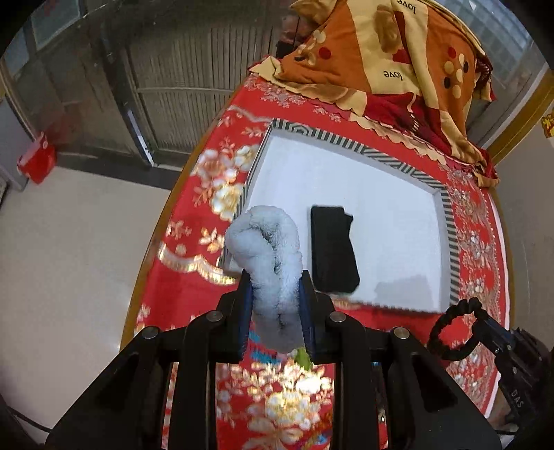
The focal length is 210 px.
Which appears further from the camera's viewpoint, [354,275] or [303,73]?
[303,73]

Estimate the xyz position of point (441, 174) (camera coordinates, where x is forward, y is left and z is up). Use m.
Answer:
(0.363, -0.380, 0.118)

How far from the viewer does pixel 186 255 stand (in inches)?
8.94

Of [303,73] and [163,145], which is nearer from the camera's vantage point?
[303,73]

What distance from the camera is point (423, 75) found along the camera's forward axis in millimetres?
323

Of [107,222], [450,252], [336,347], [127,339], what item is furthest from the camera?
[107,222]

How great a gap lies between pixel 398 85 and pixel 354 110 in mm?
170

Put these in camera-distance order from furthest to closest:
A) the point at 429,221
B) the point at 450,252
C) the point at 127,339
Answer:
the point at 429,221
the point at 450,252
the point at 127,339

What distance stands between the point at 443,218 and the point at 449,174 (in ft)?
0.61

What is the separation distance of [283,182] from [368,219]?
13.0cm

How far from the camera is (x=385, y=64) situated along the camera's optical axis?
13.76 inches

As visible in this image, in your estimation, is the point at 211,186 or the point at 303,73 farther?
the point at 303,73

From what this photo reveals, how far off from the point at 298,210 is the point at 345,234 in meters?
0.07

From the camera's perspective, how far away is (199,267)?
0.23 meters

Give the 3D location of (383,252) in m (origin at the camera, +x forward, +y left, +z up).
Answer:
(0.262, -0.149, -0.036)

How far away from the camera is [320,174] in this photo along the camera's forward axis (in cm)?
29.8

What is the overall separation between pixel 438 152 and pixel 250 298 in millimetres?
555

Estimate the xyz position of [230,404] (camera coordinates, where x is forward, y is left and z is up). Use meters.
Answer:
(0.171, 0.048, -0.196)

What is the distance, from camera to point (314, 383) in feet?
0.63

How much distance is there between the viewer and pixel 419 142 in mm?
384

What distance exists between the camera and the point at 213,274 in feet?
0.74

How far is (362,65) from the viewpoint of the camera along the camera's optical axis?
35.8cm

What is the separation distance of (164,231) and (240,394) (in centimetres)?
20.5
